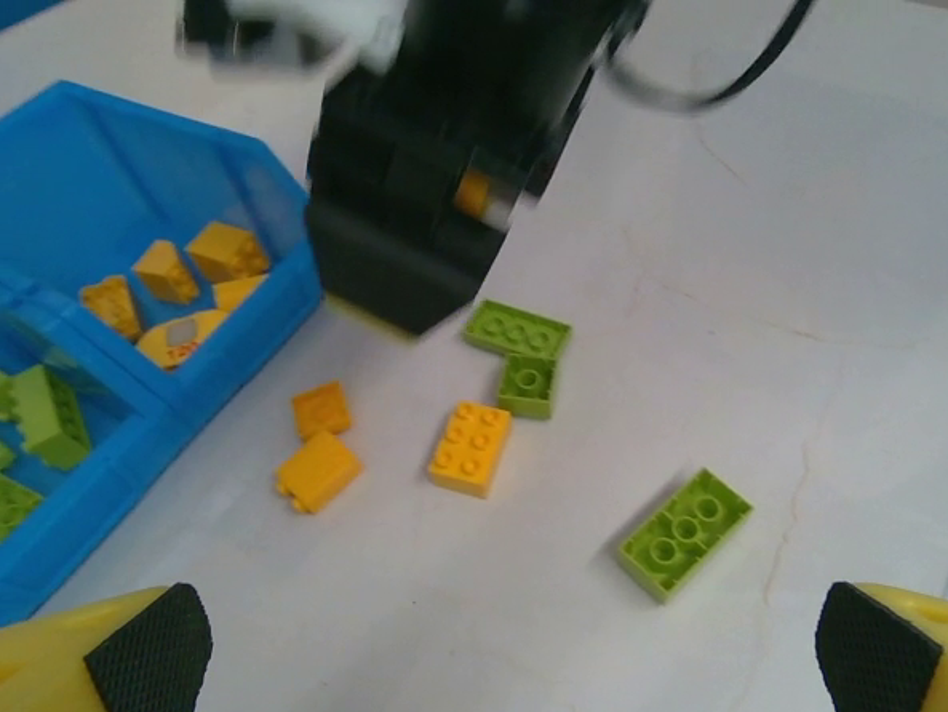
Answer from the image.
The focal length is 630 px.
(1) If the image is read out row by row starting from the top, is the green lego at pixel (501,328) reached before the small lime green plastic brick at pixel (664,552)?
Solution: yes
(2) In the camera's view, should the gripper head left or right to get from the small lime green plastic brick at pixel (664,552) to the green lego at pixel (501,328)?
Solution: left
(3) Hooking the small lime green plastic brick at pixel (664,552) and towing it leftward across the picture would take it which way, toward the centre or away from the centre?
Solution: toward the centre
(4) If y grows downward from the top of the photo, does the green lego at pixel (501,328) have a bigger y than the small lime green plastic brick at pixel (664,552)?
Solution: no
